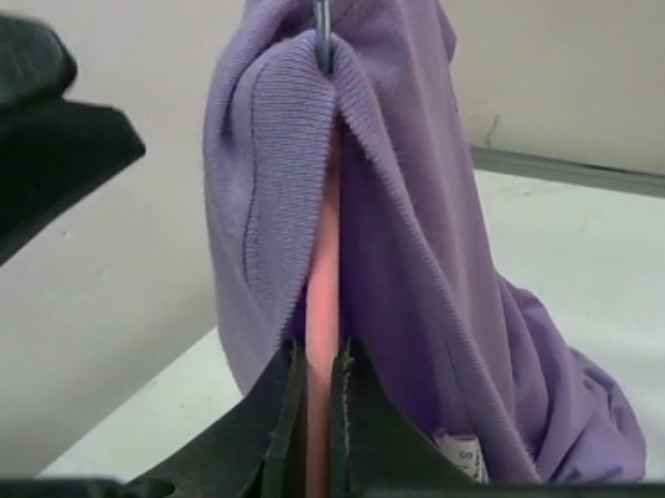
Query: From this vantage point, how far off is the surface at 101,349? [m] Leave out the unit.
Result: 0.782
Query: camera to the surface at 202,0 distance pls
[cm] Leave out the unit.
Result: 75.9
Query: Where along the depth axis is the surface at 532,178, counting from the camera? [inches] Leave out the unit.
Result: 32.6
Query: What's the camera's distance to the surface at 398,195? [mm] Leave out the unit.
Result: 145
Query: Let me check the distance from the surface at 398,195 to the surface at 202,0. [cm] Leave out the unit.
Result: 68.0
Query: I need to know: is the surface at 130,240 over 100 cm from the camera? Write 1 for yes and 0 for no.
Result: 0
